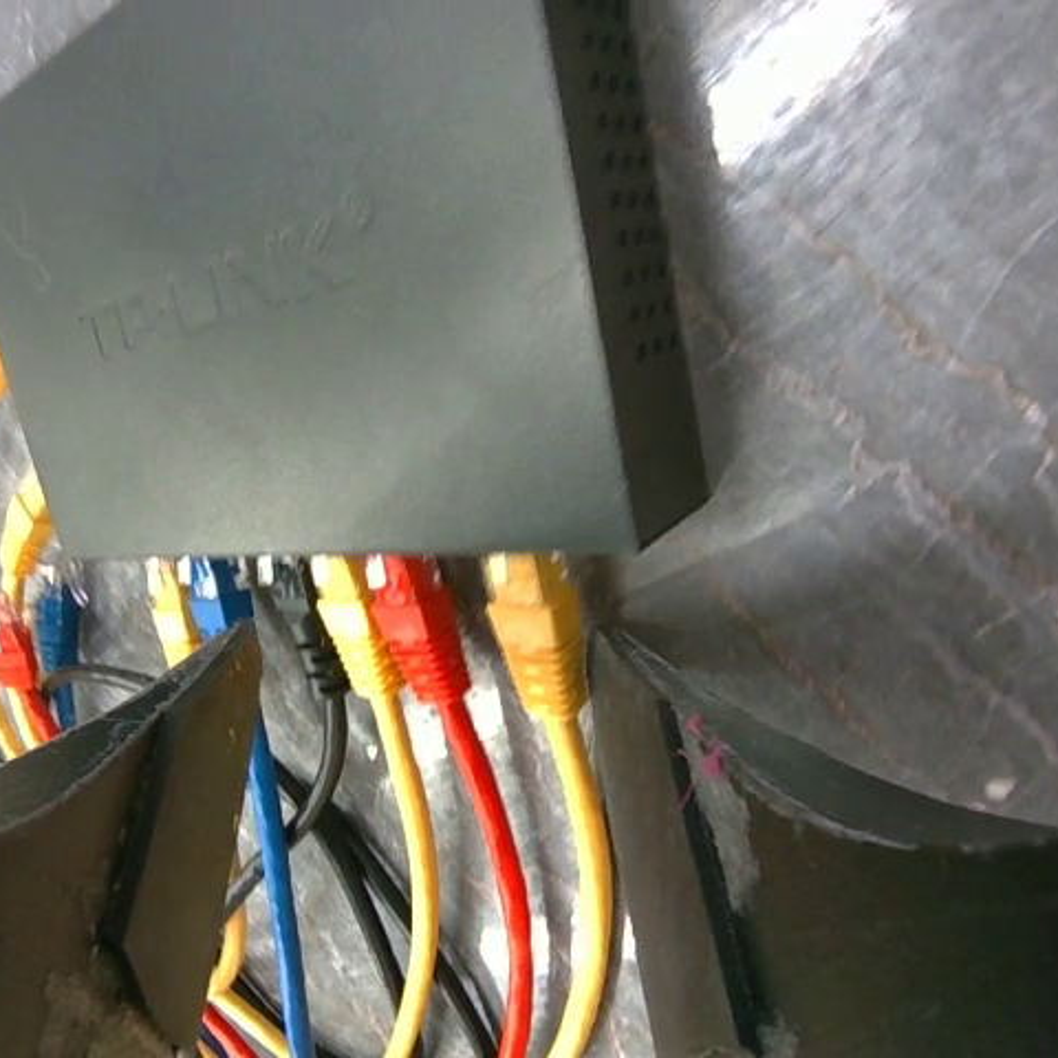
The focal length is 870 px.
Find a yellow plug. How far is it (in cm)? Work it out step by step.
Pixel: (534, 611)
Endpoints: (497, 638), (581, 629)
Size in the image = sqrt((581 - 497)^2 + (638 - 629)^2) = 84 px
True size ≈ 1.4 cm
Depth = focal length * true size / size in the image = 870 * 1.4 / 84 = 14.5 cm
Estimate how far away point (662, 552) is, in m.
0.141
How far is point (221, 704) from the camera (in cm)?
12.1
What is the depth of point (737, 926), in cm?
7.9
